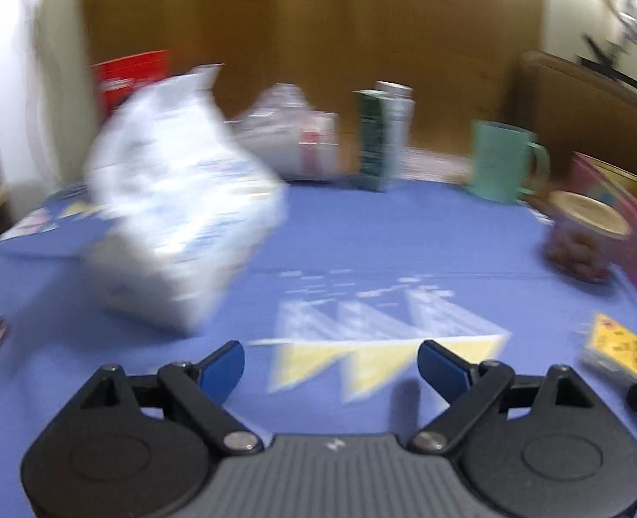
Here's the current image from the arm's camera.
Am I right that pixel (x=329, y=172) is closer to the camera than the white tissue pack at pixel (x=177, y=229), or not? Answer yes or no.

No.

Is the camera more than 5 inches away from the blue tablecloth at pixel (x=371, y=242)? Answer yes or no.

Yes.

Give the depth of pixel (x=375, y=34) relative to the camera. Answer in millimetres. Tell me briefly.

The depth of pixel (x=375, y=34) is 353 millimetres.

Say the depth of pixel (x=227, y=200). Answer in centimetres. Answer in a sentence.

In this image, the depth of pixel (x=227, y=200) is roughly 20.5 centimetres.

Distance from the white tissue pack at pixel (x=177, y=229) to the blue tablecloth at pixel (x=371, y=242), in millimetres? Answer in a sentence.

The distance separating the blue tablecloth at pixel (x=371, y=242) and the white tissue pack at pixel (x=177, y=229) is roughly 153 millimetres.

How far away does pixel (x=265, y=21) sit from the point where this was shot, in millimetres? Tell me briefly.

The depth of pixel (x=265, y=21) is 351 millimetres.

